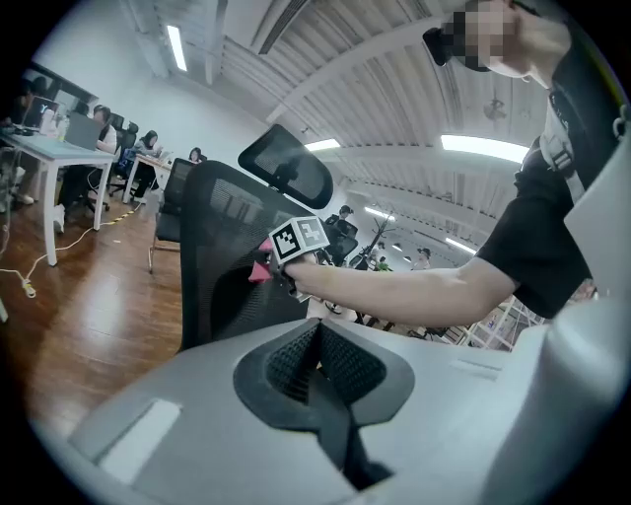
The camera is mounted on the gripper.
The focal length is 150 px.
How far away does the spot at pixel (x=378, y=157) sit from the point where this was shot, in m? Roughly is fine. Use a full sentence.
From where the picture was taken, the spot at pixel (x=378, y=157) is about 2.43 m away.

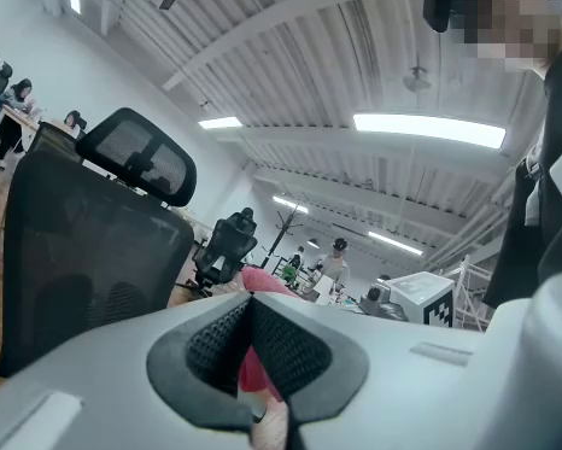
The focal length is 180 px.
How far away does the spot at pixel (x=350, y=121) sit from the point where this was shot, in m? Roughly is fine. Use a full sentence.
From where the picture was taken, the spot at pixel (x=350, y=121) is about 2.10 m away.

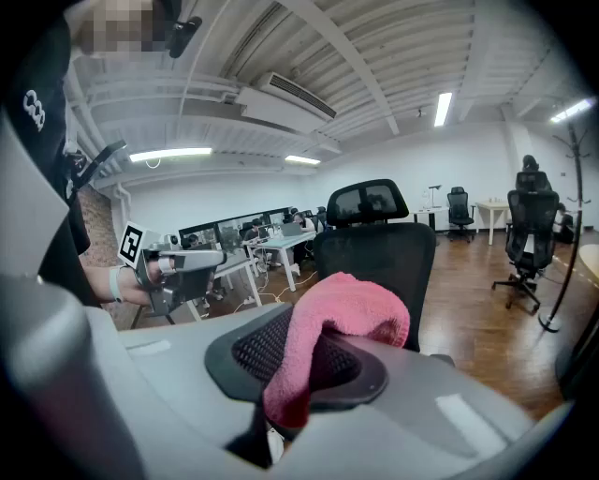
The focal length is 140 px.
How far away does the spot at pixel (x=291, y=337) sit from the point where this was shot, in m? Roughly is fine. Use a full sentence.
From where the picture was taken, the spot at pixel (x=291, y=337) is about 0.08 m away.

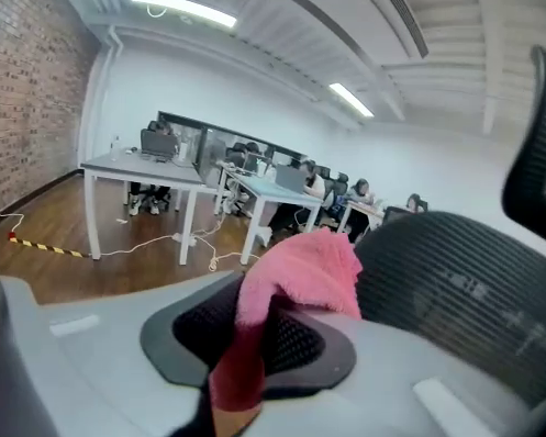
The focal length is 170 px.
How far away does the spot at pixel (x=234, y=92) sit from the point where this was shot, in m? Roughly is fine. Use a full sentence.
From where the picture was taken, the spot at pixel (x=234, y=92) is about 2.51 m away.

